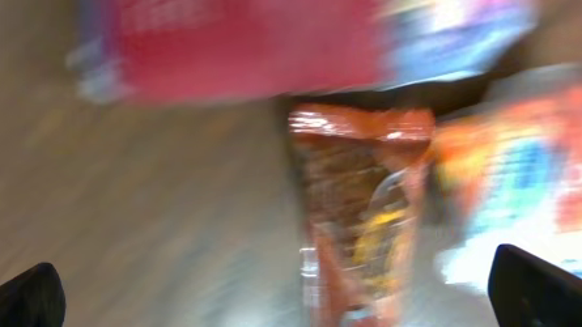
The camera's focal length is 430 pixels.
When point (408, 76) and point (76, 172) are compared by camera distance, the farther is point (76, 172).
The direct distance between point (69, 98) and point (120, 186) works out to 4.1 centimeters.
Going straight from point (76, 172) to point (445, 96) covers 15.4 centimeters.
A straight line from point (408, 76) to point (71, 37) would be 12.9 centimeters long.
Measured from the camera, point (445, 96) is 17.5 centimeters away.
Relative to the camera, point (71, 37) sits at a depth of 16.1 centimeters.
Relative to the camera, point (207, 136) sits at a depth of 17.1 centimeters.
The z-distance from the camera to point (69, 98) is 16.5 centimeters.
